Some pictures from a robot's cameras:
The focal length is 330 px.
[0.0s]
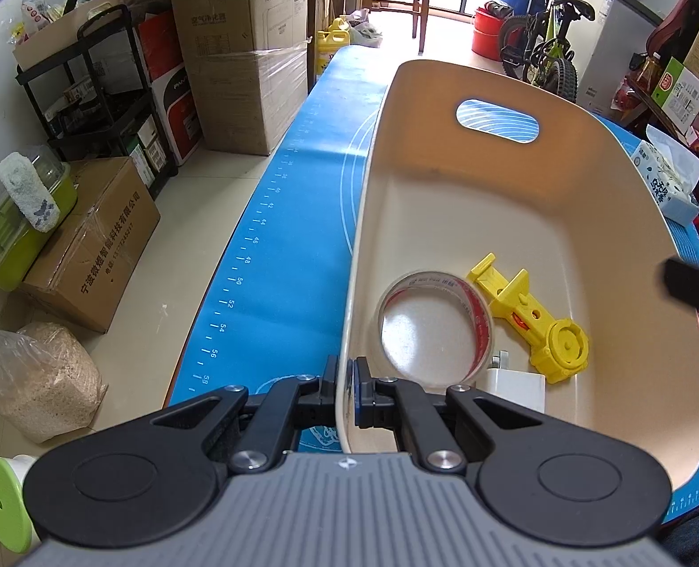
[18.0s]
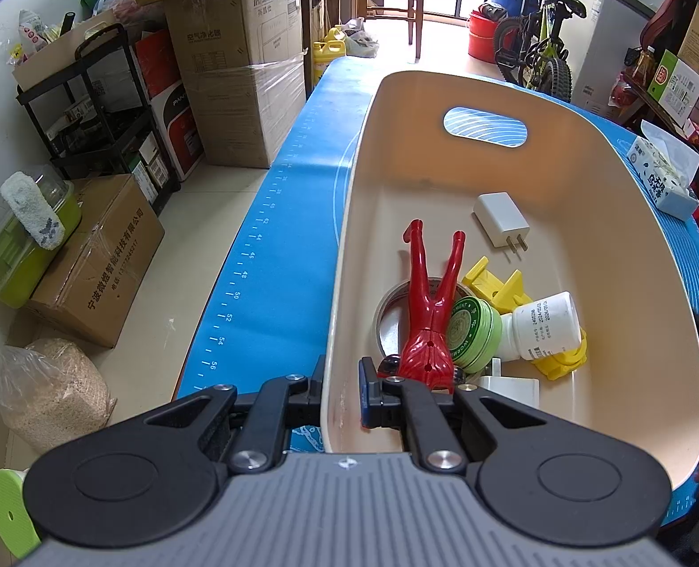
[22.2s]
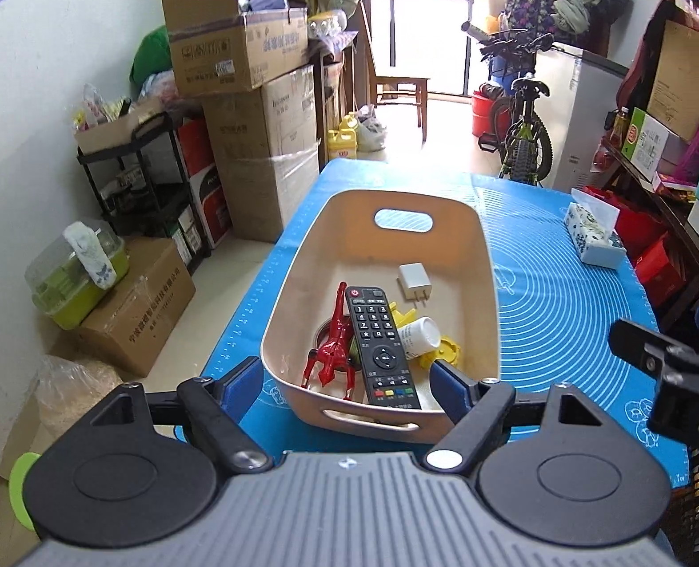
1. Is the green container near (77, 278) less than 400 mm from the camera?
No.
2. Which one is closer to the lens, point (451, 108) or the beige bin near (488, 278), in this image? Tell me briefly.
It looks like the beige bin near (488, 278) is nearer.
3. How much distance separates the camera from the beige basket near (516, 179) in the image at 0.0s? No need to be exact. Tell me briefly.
Looks like 290 mm.
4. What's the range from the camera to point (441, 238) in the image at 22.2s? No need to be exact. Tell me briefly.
It's about 459 mm away.
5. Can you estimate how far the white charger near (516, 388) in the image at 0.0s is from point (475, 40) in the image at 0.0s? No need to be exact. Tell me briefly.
Somewhere around 2335 mm.
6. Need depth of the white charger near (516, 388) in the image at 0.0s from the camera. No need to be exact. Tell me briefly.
About 184 mm.
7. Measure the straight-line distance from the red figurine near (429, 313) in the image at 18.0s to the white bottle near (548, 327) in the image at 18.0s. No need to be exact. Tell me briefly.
My estimate is 77 mm.
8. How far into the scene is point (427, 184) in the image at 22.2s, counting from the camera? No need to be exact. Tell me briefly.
Roughly 684 mm.
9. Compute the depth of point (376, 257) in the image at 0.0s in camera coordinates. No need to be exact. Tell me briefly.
It's roughly 250 mm from the lens.
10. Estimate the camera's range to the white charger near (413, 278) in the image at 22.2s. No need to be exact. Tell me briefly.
Around 449 mm.
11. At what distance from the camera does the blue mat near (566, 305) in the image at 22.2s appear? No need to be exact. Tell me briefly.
Somewhere near 436 mm.
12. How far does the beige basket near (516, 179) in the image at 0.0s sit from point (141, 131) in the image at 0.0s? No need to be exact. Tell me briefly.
The distance is about 938 mm.
